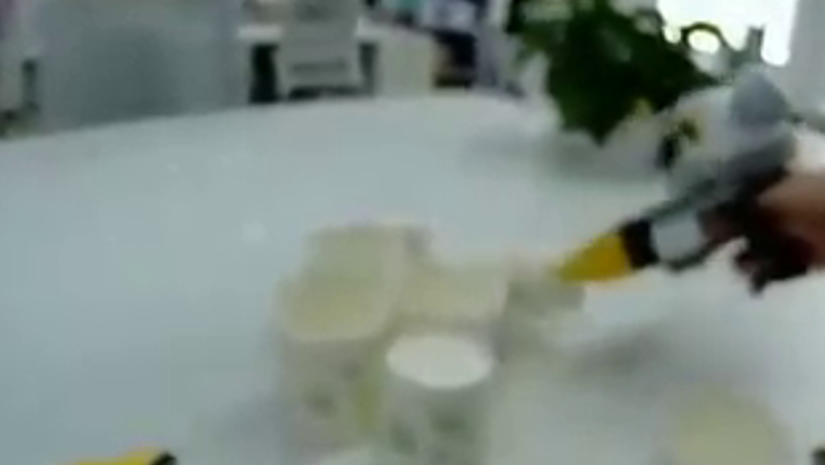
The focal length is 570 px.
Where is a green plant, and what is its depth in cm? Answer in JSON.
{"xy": [615, 65], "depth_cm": 81.7}
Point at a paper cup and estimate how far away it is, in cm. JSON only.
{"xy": [436, 402], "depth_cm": 25.5}
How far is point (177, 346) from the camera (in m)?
0.371
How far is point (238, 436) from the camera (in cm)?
30.1
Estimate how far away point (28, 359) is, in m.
0.312
